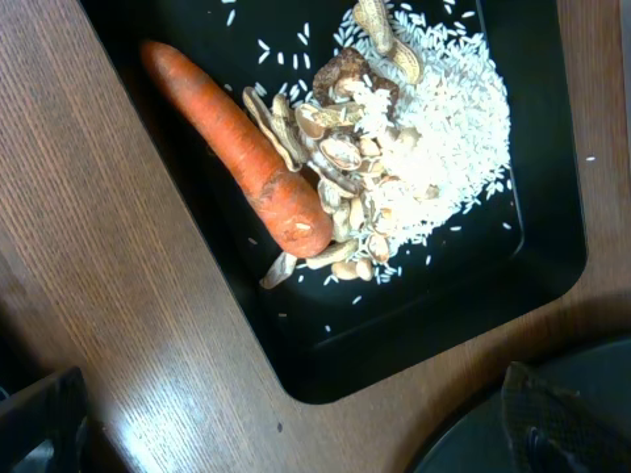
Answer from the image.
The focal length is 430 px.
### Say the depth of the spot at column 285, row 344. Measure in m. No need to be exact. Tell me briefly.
Close to 0.27 meters.

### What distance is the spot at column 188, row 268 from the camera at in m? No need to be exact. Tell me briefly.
Somewhere near 0.24 meters.

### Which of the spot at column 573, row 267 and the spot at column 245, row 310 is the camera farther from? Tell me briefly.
The spot at column 573, row 267, it's more distant.

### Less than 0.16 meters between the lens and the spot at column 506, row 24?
No.

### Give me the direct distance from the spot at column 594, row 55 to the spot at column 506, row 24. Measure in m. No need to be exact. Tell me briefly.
That's roughly 0.07 meters.

